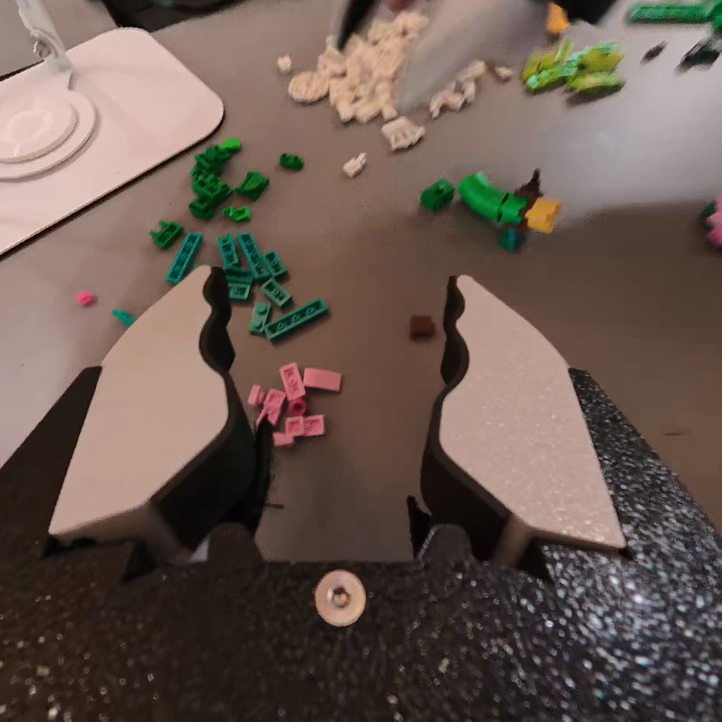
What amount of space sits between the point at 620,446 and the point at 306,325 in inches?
5.90

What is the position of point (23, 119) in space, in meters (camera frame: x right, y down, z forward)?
(-0.230, -0.165, 0.251)

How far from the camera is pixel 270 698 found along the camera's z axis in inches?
1.82

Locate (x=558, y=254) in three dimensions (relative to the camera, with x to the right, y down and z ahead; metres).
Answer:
(0.100, -0.057, 0.215)

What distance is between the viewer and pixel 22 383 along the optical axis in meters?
0.197

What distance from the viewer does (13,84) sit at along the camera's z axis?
273 millimetres

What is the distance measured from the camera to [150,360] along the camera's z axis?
0.087m

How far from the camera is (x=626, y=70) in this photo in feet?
0.860

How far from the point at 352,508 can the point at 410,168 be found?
187 mm

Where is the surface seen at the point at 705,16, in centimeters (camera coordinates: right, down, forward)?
(23.6, -23.9, 27.3)

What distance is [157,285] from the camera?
216 mm

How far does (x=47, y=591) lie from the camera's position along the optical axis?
5.5 centimetres

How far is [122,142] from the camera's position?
250 millimetres

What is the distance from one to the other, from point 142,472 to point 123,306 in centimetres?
17.6

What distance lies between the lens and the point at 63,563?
5.7 centimetres

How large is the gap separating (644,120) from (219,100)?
27.1cm

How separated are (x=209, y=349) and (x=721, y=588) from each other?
0.302ft

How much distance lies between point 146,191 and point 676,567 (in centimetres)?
28.2
